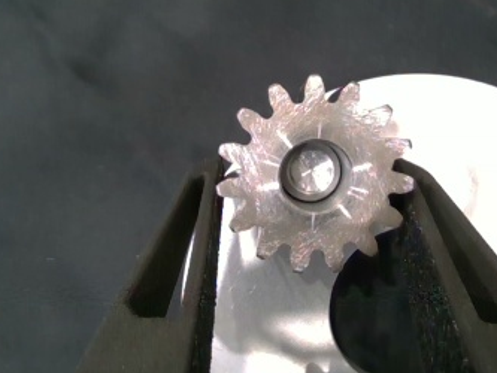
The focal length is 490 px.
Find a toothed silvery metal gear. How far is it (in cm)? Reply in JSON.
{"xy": [314, 181], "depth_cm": 11.1}
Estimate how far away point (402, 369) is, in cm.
14.4
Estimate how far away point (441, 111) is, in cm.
13.5
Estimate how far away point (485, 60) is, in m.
0.142
